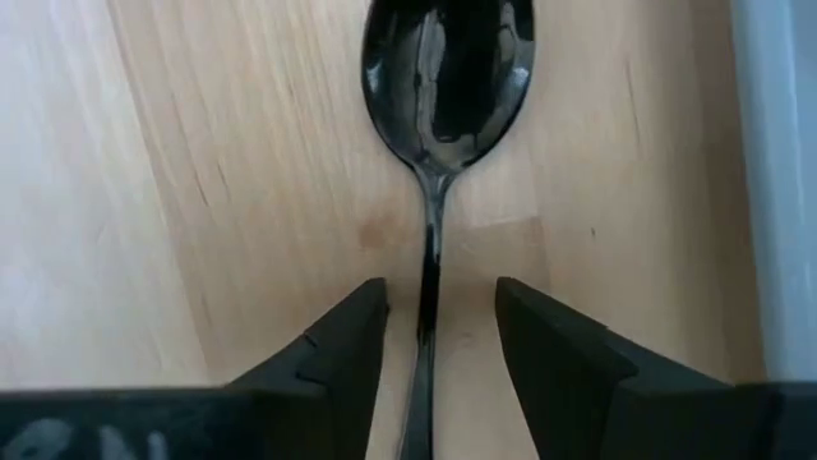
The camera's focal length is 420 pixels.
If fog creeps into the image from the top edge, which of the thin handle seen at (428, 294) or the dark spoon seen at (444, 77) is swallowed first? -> The dark spoon.
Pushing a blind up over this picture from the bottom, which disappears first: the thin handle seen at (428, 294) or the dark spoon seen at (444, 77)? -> The thin handle.
